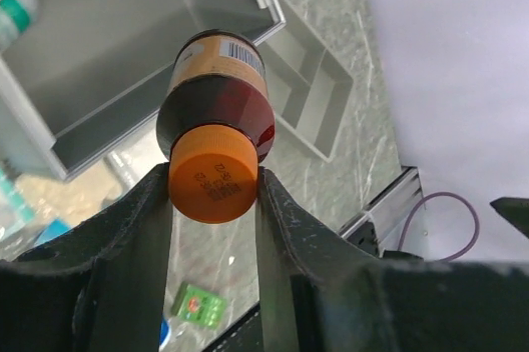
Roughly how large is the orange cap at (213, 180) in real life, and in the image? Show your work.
Physical span: about 3.2 cm
Edge pixels: (213, 124), (213, 222)
Span in the image = 222 - 124 = 98 px
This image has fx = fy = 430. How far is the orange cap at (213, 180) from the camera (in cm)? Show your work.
Distance from the camera = focal length * physical span / span in the image = 430 * 3.2 / 98 = 14.0 cm
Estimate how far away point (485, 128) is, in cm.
71.9
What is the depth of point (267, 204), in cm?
10.7
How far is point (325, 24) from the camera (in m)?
0.65
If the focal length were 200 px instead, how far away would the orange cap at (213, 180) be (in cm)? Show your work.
Distance from the camera = focal length * physical span / span in the image = 200 * 3.2 / 98 = 6.5 cm
